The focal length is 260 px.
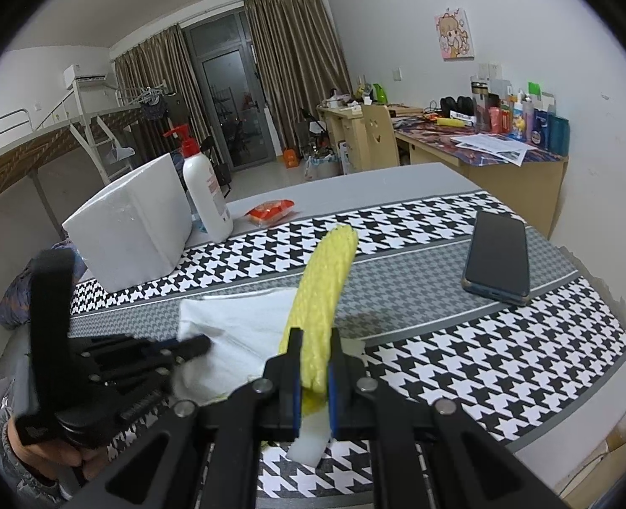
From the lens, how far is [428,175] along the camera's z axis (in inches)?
18.32

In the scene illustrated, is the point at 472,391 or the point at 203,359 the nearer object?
the point at 472,391

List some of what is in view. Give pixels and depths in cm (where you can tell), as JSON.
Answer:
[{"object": "white cloth", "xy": [237, 323], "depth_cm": 21.9}, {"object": "yellow foam net sleeve", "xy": [326, 281]}, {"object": "orange snack packet", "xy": [271, 212], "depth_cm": 39.9}, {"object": "white foam strip", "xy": [311, 441], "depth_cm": 13.8}, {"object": "dark phone", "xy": [498, 256], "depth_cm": 23.1}, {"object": "white foam block", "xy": [132, 226], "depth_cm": 30.0}]

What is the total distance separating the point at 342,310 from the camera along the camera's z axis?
239 mm

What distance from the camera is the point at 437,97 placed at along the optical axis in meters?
1.31

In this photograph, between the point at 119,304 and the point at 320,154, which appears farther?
the point at 320,154

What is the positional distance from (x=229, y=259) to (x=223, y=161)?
12.571ft

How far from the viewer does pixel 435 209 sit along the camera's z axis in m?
0.36

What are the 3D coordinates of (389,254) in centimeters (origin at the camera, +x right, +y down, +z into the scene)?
(8.9, 0.0, 29.2)

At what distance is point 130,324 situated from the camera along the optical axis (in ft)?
0.93

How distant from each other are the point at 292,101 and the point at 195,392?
377.7 cm

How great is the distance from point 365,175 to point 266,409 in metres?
0.51

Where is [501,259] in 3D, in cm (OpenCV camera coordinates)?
(20.5, 0.2, 22.6)

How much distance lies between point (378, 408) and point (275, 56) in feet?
12.99

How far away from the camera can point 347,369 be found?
3.40 inches

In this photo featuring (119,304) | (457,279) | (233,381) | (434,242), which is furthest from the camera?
(119,304)

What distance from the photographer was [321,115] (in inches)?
116.64

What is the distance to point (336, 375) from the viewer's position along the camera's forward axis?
82 millimetres
